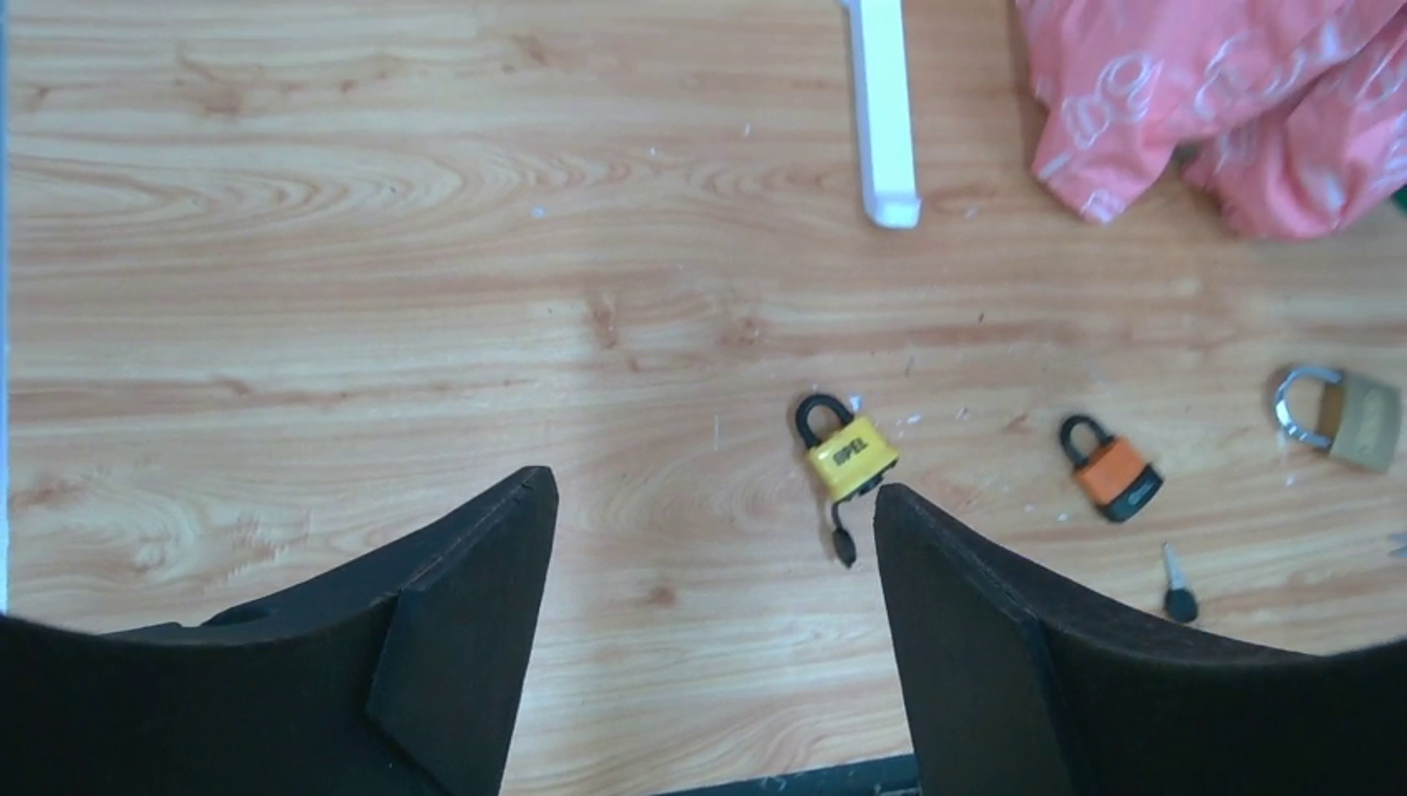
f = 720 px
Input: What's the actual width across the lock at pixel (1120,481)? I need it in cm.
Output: roughly 4.4 centimetres
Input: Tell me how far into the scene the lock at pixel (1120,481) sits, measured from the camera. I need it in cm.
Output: roughly 47.1 centimetres
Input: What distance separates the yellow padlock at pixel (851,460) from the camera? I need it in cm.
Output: roughly 43.5 centimetres
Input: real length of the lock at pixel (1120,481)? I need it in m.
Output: roughly 0.074 metres
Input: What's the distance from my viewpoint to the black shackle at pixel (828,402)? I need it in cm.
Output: roughly 45.5 centimetres
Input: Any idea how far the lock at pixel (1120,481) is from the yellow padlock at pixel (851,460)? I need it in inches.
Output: roughly 7.5 inches
